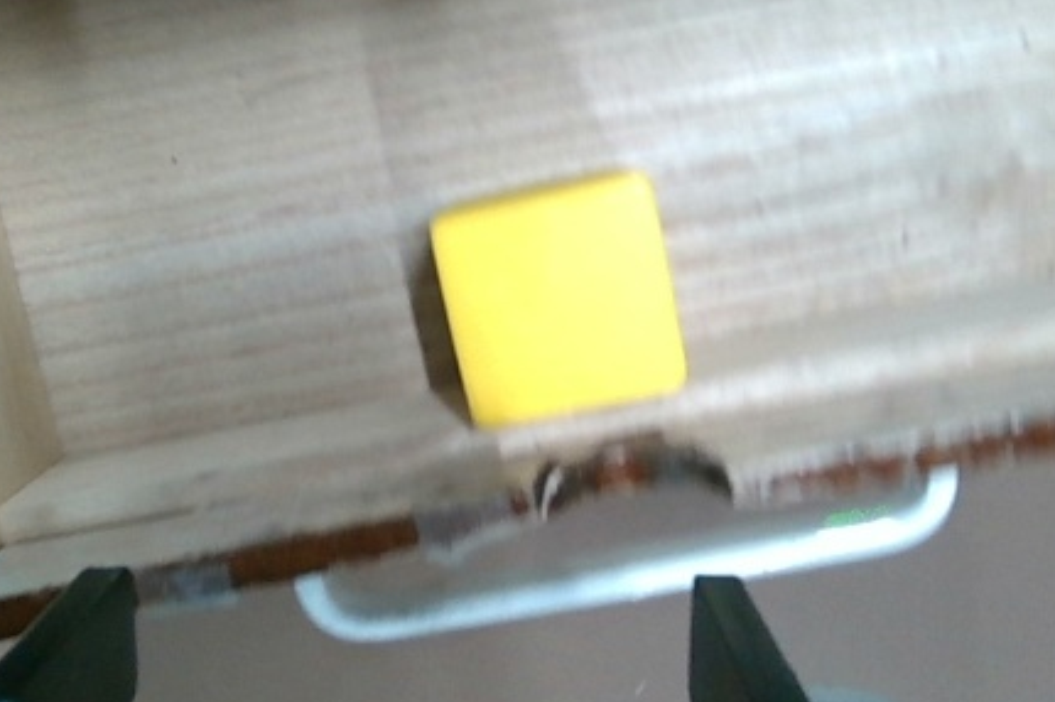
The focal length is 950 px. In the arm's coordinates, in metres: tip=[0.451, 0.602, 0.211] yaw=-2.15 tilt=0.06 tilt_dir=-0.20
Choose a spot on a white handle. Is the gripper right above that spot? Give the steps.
White handle: at (349, 602)
Going straight down, the gripper lands at: (435, 526)
Gap right in the image ≈ -0.026 m
Gap up in the image ≈ -0.034 m
Image right, in the arm's axes = (cos(yaw), sin(yaw)) = (cos(-2.15), sin(-2.15)) = (-0.547, -0.837)
Image up, in the arm's axes = (-sin(yaw), cos(yaw)) = (0.837, -0.547)
Move = gap right · image right + gap up · image up = -0.026 · (-0.547, -0.837) + (-0.034) · (0.837, -0.547) = (-0.014, 0.040) m
Goal = tip + move = (0.451, 0.602) + (-0.014, 0.040) = (0.437, 0.642) m
Length of the move = √((-0.014)² + 0.040²) = 0.042 m
Lined up (within 0.02 m)? 0.042 ≥ 0.02, so no
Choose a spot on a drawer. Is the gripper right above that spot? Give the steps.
Drawer: at (916, 45)
Going straight down, the gripper lands at: (435, 526)
Gap right in the image ≈ 0.124 m
Gap up in the image ≈ 0.107 m
Image right, in the arm's axes = (cos(yaw), sin(yaw)) = (cos(-2.15), sin(-2.15)) = (-0.547, -0.837)
Image up, in the arm's axes = (-sin(yaw), cos(yaw)) = (0.837, -0.547)
Move = gap right · image right + gap up · image up = 0.124 · (-0.547, -0.837) + 0.107 · (0.837, -0.547) = (0.022, -0.162) m
Goal = tip + move = (0.451, 0.602) + (0.022, -0.162) = (0.473, 0.440) m
Length of the move = √(0.022² + (-0.162)²) = 0.163 m
Lined up (within 0.02 m)? 0.163 ≥ 0.02, so no
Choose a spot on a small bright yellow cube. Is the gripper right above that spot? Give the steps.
Small bright yellow cube: at (558, 290)
Going straight down, the gripper lands at: (435, 526)
Gap right in the image ≈ 0.027 m
Gap up in the image ≈ 0.049 m
Image right, in the arm's axes = (cos(yaw), sin(yaw)) = (cos(-2.15), sin(-2.15)) = (-0.547, -0.837)
Image up, in the arm's axes = (-sin(yaw), cos(yaw)) = (0.837, -0.547)
Move = gap right · image right + gap up · image up = 0.027 · (-0.547, -0.837) + 0.049 · (0.837, -0.547) = (0.026, -0.049) m
Goal = tip + move = (0.451, 0.602) + (0.026, -0.049) = (0.477, 0.553) m
Length of the move = √(0.026² + (-0.049)²) = 0.055 m
Lined up (within 0.02 m)? 0.055 ≥ 0.02, so no
